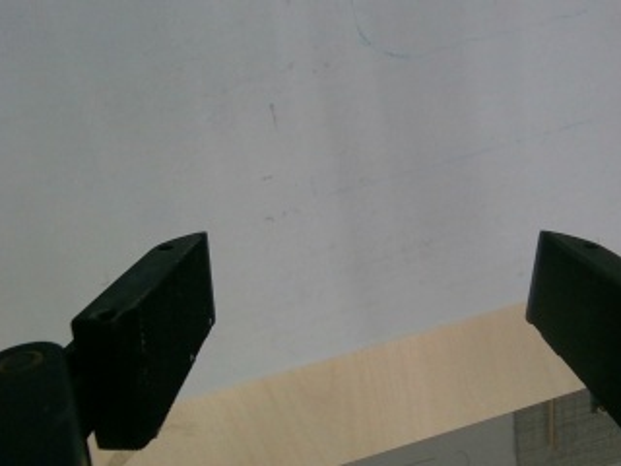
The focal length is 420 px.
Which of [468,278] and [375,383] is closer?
[468,278]

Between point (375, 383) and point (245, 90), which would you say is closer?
point (245, 90)

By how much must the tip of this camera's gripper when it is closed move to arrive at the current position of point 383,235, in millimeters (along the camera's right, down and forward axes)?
(36, -4, 179)

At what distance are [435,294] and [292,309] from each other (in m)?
0.105

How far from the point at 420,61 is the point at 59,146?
8.94 inches

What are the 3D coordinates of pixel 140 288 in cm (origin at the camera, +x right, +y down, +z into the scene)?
(-3.0, 1.0, 7.6)

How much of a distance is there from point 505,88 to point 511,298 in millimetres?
153

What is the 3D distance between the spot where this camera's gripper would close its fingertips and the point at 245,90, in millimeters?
183

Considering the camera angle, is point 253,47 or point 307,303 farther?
point 307,303

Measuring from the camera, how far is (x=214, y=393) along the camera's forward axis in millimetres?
323

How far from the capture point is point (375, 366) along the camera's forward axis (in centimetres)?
33.1

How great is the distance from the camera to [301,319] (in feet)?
0.985

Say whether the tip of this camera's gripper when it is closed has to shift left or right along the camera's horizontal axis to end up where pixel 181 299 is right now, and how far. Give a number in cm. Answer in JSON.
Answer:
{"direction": "left", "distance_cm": 4.1}

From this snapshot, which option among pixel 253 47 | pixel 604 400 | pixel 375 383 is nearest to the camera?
pixel 604 400

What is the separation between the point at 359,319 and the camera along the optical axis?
0.304 m

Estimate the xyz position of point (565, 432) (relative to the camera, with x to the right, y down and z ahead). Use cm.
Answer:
(71.0, 55.4, 112.8)

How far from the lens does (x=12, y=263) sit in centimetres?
27.4

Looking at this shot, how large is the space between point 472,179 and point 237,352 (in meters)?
0.205

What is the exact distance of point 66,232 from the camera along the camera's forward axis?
0.893 feet

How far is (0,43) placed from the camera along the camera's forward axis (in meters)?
0.243

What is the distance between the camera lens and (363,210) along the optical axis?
285 millimetres

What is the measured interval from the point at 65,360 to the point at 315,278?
0.232 metres

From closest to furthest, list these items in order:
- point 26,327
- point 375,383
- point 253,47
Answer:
1. point 253,47
2. point 26,327
3. point 375,383

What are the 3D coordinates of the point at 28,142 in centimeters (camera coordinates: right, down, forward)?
(-16.7, -5.3, 25.7)

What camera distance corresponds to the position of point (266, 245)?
285mm

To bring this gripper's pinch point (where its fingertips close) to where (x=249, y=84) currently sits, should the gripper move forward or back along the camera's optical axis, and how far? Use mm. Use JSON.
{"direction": "forward", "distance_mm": 147}

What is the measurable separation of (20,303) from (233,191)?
0.157 meters
